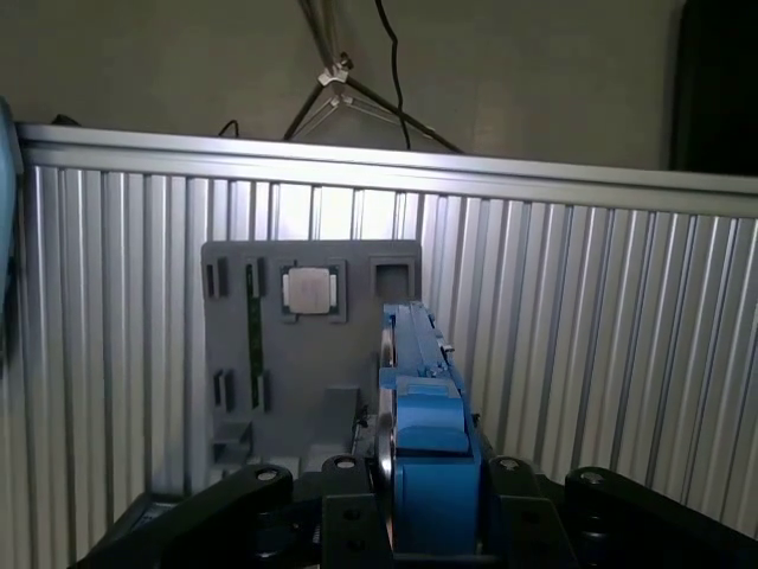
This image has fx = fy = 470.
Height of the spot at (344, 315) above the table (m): 0.017
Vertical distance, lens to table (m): 0.452
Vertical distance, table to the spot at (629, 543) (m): 0.358
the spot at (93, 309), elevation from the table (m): 0.000
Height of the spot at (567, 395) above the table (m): 0.000
